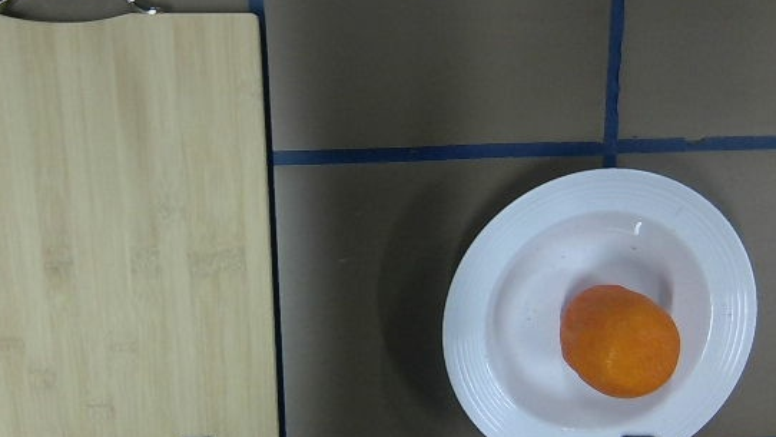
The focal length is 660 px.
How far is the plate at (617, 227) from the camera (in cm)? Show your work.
Physical size ≈ 22.1 cm
Opposite edges: (450, 377), (749, 260)
Apparent size = √((749 - 450)² + (377 - 260)²) = 321 px
Distance from the camera = focal length × physical size / apparent size = 660 × 22.1 / 321 = 45.4 cm
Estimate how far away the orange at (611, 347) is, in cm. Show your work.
Physical size ≈ 6.9 cm
Opposite edges: (581, 378), (655, 304)
Apparent size = √((655 - 581)² + (378 - 304)²) = 105 px
Distance from the camera = focal length × physical size / apparent size = 660 × 6.9 / 105 = 43.4 cm
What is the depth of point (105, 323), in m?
0.456
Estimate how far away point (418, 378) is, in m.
0.498
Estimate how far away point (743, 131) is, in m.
0.474
